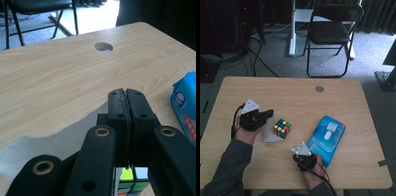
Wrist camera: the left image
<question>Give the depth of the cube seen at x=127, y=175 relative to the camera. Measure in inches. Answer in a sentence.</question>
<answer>In camera coordinates, the cube seen at x=127, y=175 has a depth of 7.2 inches.</answer>
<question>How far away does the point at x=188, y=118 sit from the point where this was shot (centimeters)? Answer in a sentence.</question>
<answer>The distance from the camera to the point at x=188, y=118 is 28.1 centimeters.</answer>
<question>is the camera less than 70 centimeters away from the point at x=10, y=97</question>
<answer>Yes</answer>
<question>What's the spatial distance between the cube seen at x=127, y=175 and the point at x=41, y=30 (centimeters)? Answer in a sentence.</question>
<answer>Taking depth into account, the cube seen at x=127, y=175 and the point at x=41, y=30 are 172.5 centimeters apart.</answer>
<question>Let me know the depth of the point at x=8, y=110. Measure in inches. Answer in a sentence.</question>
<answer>The depth of the point at x=8, y=110 is 11.6 inches.</answer>
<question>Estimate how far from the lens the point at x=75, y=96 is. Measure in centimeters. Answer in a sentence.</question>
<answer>The point at x=75, y=96 is at a depth of 33.2 centimeters.</answer>
